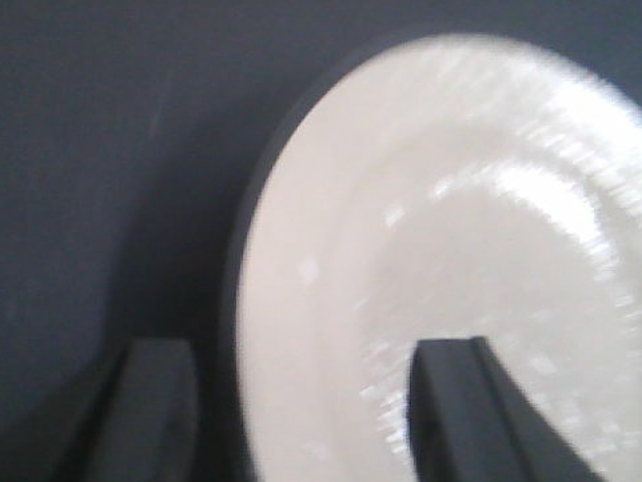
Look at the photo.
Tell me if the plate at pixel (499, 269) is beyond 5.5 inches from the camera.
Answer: yes
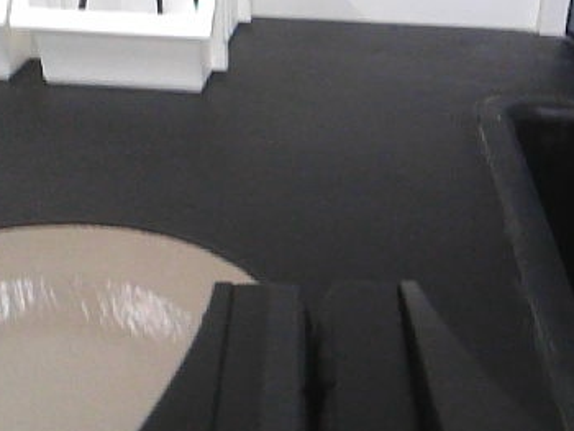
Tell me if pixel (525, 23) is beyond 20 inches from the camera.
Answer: yes
